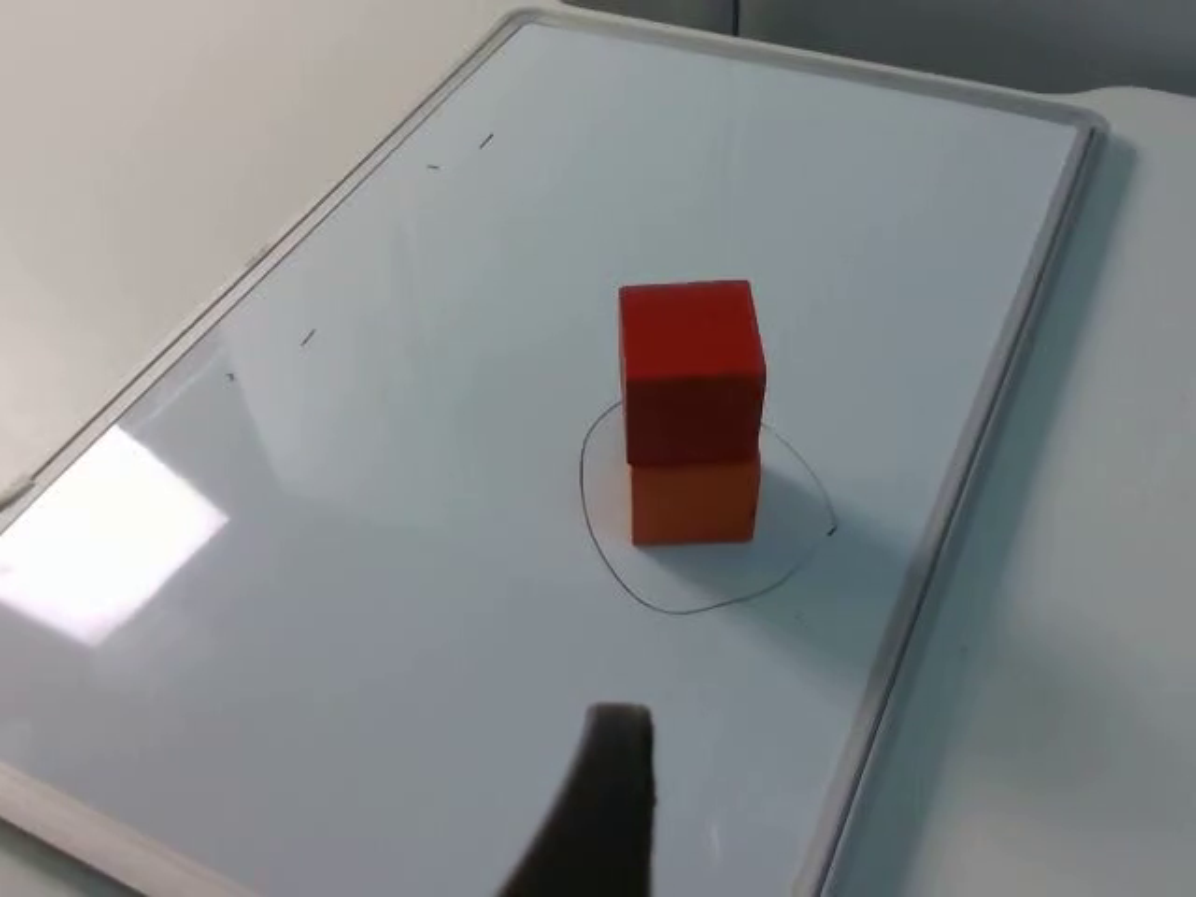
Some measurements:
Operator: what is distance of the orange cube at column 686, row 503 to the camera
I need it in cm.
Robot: 45.0
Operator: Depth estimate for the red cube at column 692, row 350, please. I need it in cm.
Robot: 40.5
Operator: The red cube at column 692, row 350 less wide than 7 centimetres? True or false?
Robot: True.
